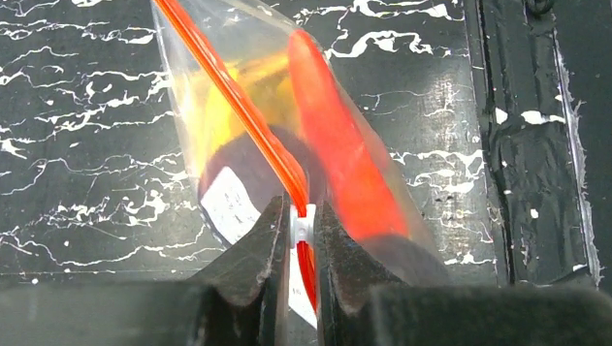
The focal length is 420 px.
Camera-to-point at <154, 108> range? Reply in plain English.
Seen from the camera, the point at <154, 108> lies at a depth of 43.5 cm.
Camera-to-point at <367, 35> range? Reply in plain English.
Seen from the camera, the point at <367, 35> lies at a depth of 41.7 cm.
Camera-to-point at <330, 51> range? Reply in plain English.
Seen from the camera, the point at <330, 51> lies at a depth of 42.1 cm.
